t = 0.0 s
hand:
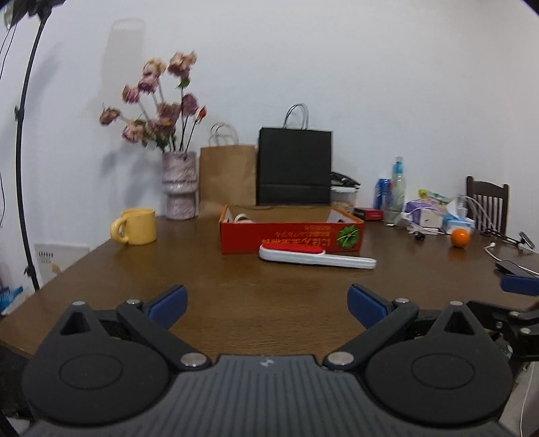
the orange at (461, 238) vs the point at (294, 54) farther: The point at (294, 54).
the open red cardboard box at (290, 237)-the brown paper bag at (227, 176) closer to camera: The open red cardboard box.
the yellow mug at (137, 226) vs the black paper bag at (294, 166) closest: The yellow mug.
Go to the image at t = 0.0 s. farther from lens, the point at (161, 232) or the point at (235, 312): The point at (161, 232).
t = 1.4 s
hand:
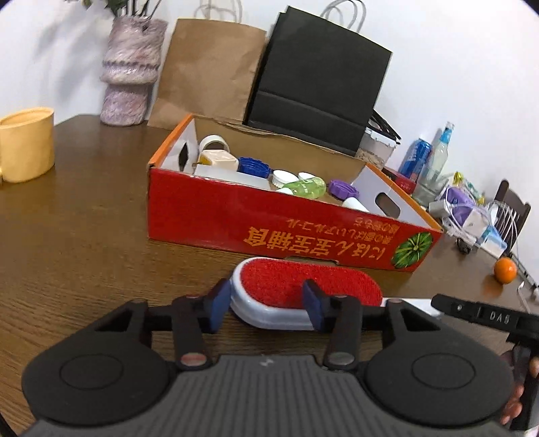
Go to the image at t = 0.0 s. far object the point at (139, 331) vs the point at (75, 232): The point at (75, 232).
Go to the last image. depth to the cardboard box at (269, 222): 21.2 centimeters.
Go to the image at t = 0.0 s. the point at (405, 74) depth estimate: 89.0 centimeters.
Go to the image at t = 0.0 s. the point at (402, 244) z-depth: 63.3 centimeters.
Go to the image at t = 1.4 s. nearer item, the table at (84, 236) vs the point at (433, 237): The table at (84, 236).
